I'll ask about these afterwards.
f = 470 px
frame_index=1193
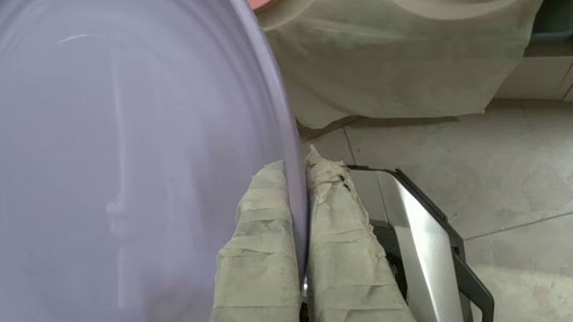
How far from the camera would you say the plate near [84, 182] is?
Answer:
Roughly 0.176 m.
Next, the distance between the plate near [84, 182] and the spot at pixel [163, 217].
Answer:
Roughly 0.038 m.
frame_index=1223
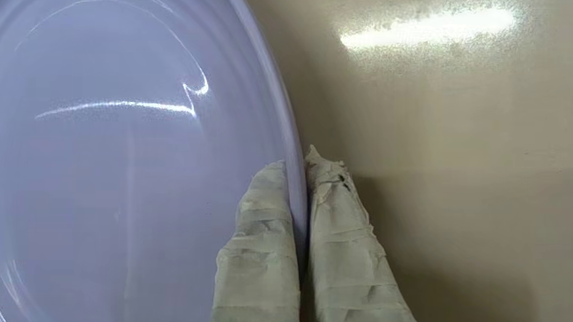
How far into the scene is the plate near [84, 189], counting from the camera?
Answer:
Roughly 0.182 m.
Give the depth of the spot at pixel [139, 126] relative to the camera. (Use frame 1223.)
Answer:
Roughly 0.171 m.
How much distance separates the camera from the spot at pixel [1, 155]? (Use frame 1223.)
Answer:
Roughly 0.195 m.
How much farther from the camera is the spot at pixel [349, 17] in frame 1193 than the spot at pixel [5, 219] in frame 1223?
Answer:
0.445 m.
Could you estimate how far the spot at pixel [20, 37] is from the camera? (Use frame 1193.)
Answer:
Roughly 0.180 m.
